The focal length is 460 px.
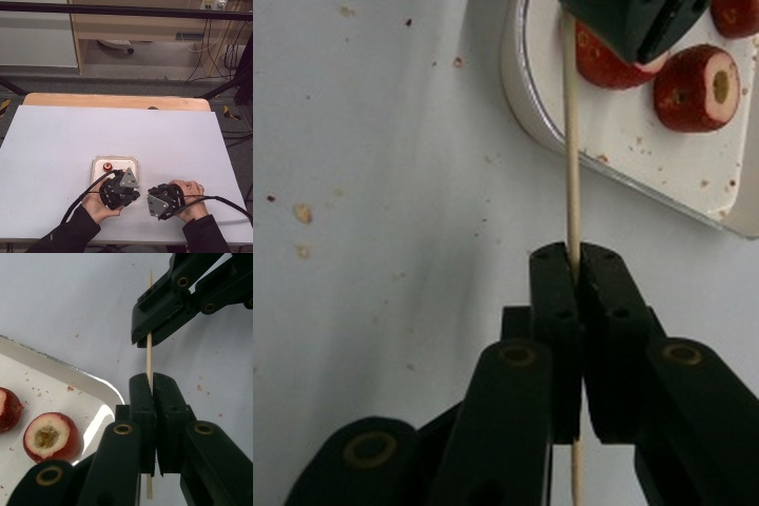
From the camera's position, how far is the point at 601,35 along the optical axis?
0.232 feet

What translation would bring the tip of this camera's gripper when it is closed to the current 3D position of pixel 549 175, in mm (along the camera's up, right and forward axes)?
(30, -2, 29)

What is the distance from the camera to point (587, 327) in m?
0.08

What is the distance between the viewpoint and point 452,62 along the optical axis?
0.393ft

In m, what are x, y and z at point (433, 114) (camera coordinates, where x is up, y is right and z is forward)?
(0.035, -0.018, 0.117)

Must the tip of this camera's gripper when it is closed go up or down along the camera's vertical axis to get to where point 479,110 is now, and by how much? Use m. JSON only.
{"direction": "up", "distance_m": 0.045}

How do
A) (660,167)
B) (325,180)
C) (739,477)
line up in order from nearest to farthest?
(739,477) → (325,180) → (660,167)

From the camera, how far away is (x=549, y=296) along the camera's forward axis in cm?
7.8

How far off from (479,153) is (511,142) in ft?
0.04

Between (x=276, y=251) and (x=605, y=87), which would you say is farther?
(x=605, y=87)

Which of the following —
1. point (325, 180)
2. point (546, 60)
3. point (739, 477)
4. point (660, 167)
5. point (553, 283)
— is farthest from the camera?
point (660, 167)

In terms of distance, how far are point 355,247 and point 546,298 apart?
5.2cm

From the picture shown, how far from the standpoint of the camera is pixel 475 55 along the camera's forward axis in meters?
0.12

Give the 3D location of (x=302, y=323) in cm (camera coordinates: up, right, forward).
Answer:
(-1.5, -4.4, 10.1)

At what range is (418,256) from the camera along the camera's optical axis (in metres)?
0.12

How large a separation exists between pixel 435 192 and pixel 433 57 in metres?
0.03

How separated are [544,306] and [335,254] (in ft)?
0.18

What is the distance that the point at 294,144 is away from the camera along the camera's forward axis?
0.324 feet

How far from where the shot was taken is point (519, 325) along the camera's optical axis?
0.272ft

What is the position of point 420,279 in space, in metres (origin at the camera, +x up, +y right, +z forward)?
(-0.007, -0.021, 0.117)

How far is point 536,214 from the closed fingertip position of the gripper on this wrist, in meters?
0.03

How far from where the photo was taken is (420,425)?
11.9 cm

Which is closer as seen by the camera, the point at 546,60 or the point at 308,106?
the point at 308,106

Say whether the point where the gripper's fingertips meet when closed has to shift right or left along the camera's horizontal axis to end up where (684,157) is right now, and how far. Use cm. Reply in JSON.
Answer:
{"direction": "right", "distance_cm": 5.5}

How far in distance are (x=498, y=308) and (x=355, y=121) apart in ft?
0.20

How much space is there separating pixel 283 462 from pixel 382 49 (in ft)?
0.31

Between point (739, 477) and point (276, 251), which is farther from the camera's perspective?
point (276, 251)
